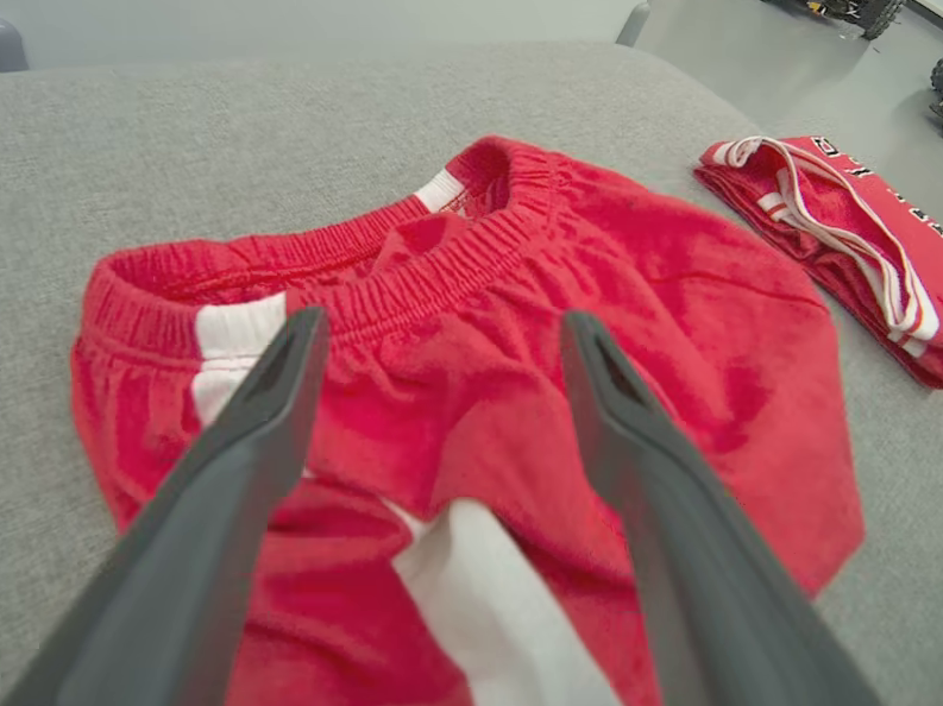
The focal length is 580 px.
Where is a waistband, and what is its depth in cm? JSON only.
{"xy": [142, 317], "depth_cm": 14.2}
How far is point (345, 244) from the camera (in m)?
0.21
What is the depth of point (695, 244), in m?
0.18
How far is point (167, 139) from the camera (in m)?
0.25
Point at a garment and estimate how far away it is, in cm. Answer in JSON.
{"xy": [824, 207], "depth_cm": 34.1}
